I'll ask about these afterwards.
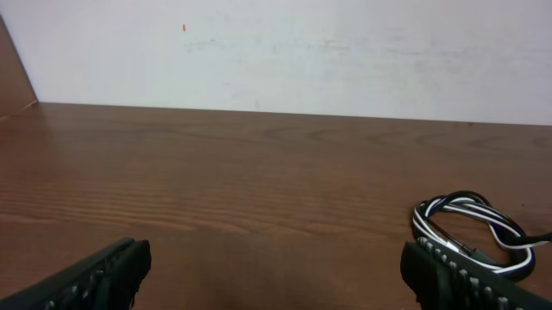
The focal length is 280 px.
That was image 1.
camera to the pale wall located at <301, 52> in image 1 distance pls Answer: 0.551 m.
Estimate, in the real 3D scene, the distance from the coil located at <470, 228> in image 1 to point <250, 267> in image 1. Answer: 0.269 m.
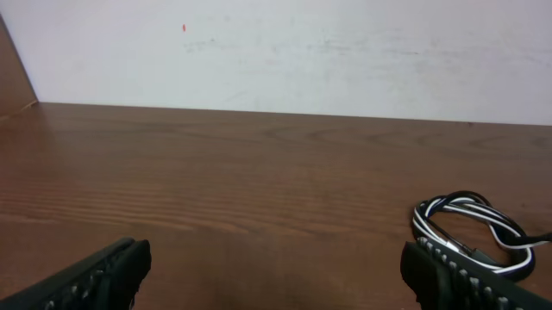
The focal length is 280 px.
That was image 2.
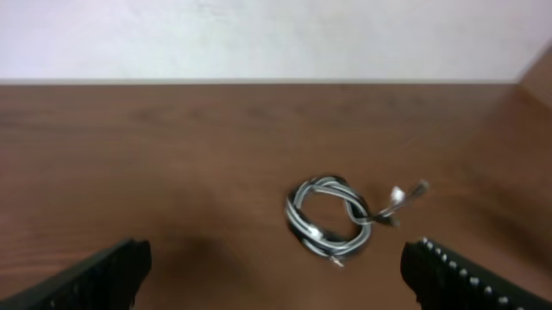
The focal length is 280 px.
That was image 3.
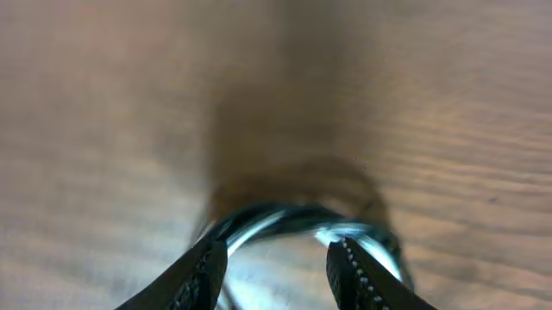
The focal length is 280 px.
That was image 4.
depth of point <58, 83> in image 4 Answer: 0.133 m.
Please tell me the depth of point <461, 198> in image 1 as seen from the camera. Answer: 0.352 m.
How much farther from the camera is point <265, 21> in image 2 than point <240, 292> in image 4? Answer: 0.378 m.
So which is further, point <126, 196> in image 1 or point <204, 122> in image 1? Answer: Point <204, 122> in image 1.
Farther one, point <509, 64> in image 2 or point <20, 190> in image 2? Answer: Point <509, 64> in image 2.
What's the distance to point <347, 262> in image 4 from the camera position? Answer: 0.084 m.
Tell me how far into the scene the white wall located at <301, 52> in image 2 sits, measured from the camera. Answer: 0.551 m.
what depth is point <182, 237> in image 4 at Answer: 0.142 m.
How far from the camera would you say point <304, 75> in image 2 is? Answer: 0.574 m.
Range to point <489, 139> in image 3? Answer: 0.629 m.
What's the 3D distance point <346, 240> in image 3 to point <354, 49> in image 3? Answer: 0.440 m.
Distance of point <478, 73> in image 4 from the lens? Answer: 0.164 m.
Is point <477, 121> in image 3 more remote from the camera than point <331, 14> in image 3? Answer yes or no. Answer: Yes.
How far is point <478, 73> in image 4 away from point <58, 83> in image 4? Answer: 0.226 m.
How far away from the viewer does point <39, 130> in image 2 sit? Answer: 0.509 m.
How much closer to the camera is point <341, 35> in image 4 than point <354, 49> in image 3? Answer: 0.472 m.
